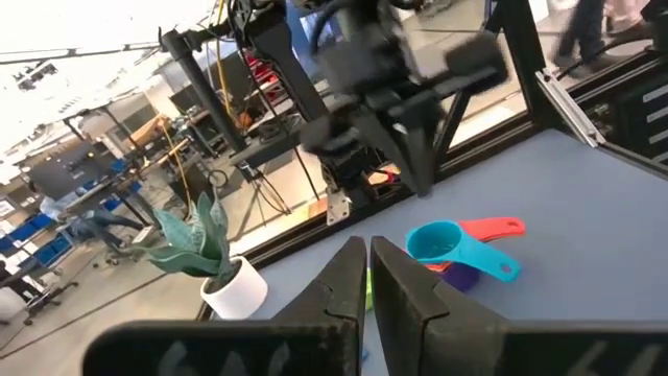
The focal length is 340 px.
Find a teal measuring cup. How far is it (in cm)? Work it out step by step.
Location: (439, 243)
Opposite edges: (408, 235), (513, 259)
Apparent size = √((513 − 408)² + (259 − 235)²) = 108 px
Actual size ≈ 13.0 cm
Depth = focal length × actual size ÷ apparent size = 340 × 13.0 ÷ 108 = 40.9 cm
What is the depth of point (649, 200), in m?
0.380
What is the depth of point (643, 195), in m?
0.389
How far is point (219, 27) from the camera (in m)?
1.031
